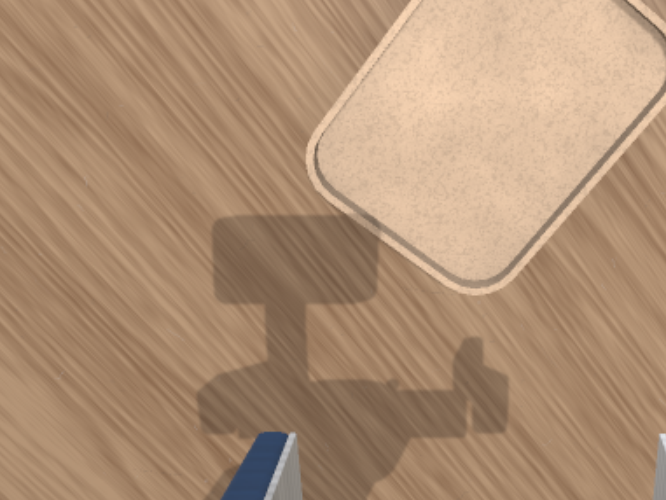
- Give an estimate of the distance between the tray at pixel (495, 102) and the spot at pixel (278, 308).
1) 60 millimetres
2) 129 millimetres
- 2) 129 millimetres
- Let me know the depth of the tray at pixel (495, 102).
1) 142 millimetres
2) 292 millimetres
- 2) 292 millimetres
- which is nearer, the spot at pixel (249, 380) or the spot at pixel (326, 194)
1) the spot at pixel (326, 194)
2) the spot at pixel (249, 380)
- 1) the spot at pixel (326, 194)
